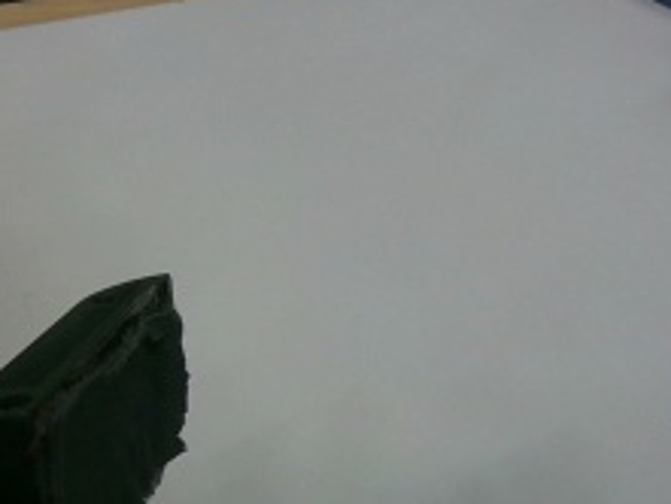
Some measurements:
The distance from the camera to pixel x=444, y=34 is 422 mm.
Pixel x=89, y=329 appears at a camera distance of 85 mm.
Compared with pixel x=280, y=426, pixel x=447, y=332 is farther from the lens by 30 mm.
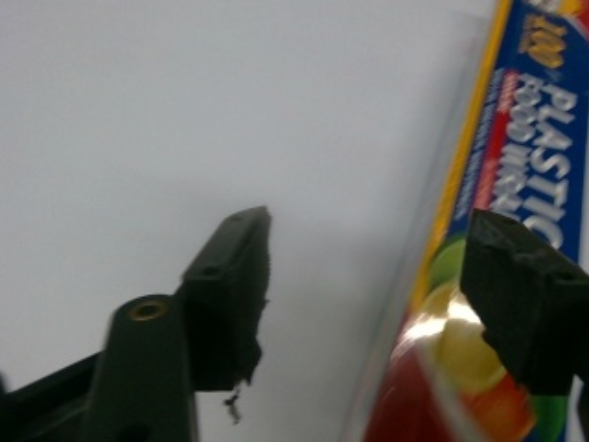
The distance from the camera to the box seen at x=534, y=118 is 158 mm.
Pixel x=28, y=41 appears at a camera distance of 262 mm.
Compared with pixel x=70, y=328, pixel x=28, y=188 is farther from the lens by 34 mm.
